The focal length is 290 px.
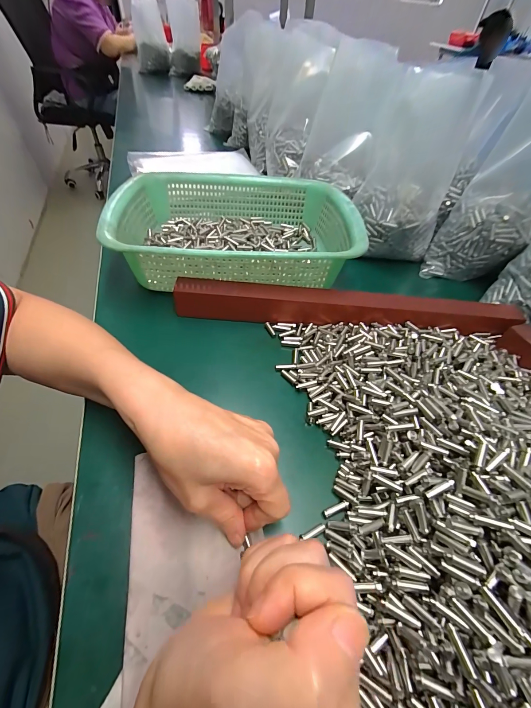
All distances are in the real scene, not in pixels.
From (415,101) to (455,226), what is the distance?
0.164 m

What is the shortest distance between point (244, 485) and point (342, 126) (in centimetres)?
58.8

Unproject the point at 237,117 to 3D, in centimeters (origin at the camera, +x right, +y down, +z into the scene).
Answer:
(-6.8, -58.0, 71.6)

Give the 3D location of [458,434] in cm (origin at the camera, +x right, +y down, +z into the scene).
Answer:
(14.1, 5.8, 21.2)

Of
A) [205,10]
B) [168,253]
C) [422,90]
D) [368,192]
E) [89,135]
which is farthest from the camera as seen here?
[89,135]

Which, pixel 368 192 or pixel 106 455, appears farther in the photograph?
pixel 368 192

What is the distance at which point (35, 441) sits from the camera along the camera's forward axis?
46.2 centimetres

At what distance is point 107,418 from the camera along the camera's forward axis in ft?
0.796

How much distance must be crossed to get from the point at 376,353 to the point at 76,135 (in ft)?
8.775

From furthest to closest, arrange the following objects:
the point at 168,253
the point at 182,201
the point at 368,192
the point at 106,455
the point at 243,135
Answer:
the point at 243,135 > the point at 182,201 > the point at 368,192 > the point at 168,253 > the point at 106,455

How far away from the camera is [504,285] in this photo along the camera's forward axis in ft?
1.217

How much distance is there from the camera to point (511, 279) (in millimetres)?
363

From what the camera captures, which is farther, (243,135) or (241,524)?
(243,135)

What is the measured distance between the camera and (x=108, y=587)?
0.595ft

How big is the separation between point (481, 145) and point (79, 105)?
2.399 metres

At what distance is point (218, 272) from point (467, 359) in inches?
10.84

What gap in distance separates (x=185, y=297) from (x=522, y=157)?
0.419 m

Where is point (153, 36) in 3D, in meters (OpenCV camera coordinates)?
(-0.448, -1.267, 1.164)

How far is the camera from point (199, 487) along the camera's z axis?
17.2cm

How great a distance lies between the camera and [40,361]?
0.748ft

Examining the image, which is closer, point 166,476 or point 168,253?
point 166,476

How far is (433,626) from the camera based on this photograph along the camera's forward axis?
0.157 metres

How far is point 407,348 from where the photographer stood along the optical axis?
0.298 metres
